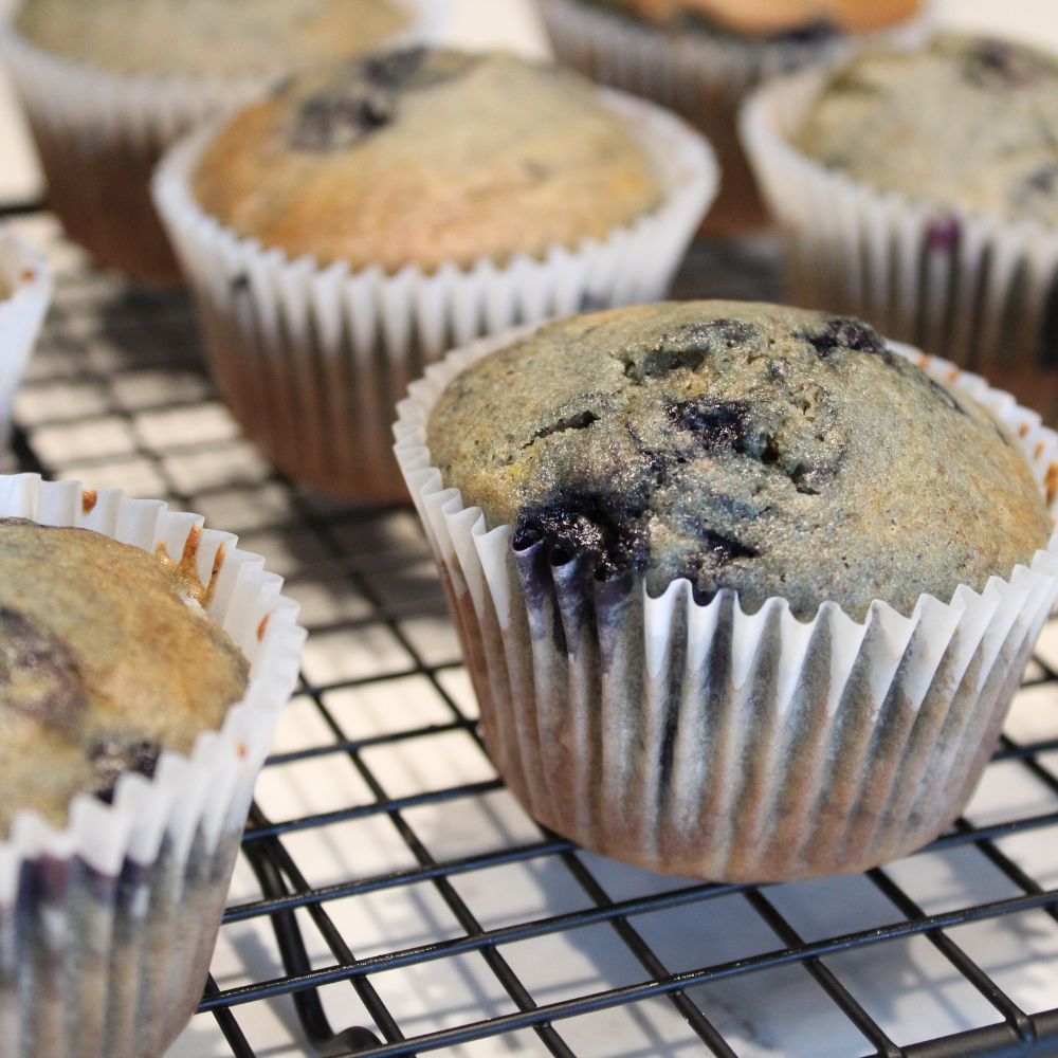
How wide does the white paper muffin liner at x=400, y=320 measure?
6.5 centimetres.
how far away is the white paper muffin liner at x=400, y=320 from the blueberry muffin at x=741, y=458
6.9 centimetres.
Which is the far one, the white paper muffin liner at x=400, y=320 or the blueberry muffin at x=741, y=458?
The white paper muffin liner.
Tell me how long the blueberry muffin at x=741, y=458 is, end to end.
6.1 centimetres.
